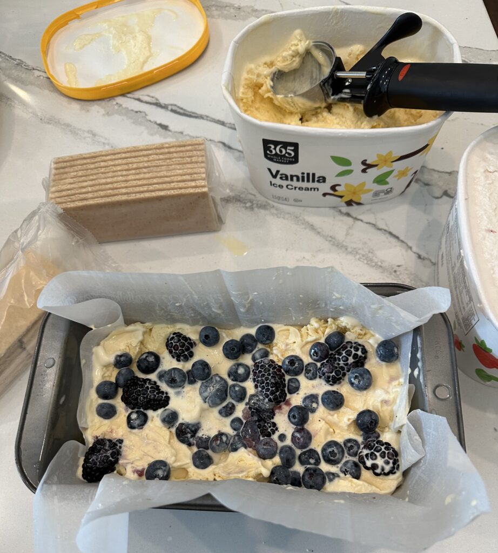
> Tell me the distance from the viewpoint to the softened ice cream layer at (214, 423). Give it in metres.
~0.464 m
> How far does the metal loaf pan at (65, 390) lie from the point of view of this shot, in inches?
~17.6 in
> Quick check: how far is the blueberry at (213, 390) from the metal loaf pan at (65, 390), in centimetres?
~9.1 cm
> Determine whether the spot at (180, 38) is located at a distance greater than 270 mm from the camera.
yes
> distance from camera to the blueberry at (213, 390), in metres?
~0.465 m
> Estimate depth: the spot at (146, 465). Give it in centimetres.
~44.7 cm
